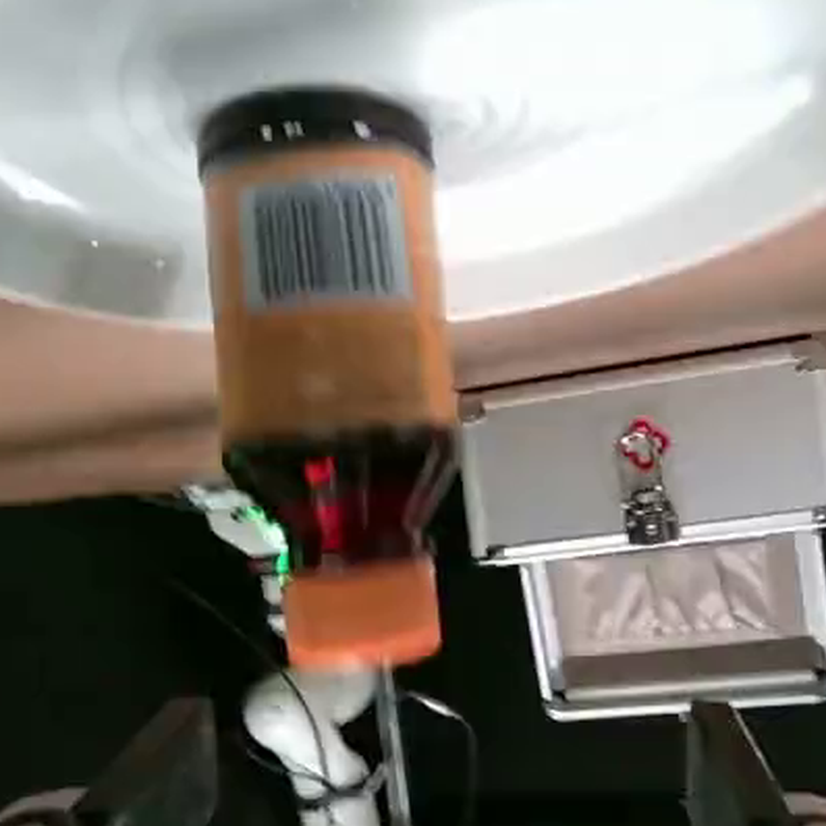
Say the move that gets the fingers lined up with the amber iodophor bottle. (in cm) -> I'd say 1.9 centimeters left and 6.4 centimeters up.
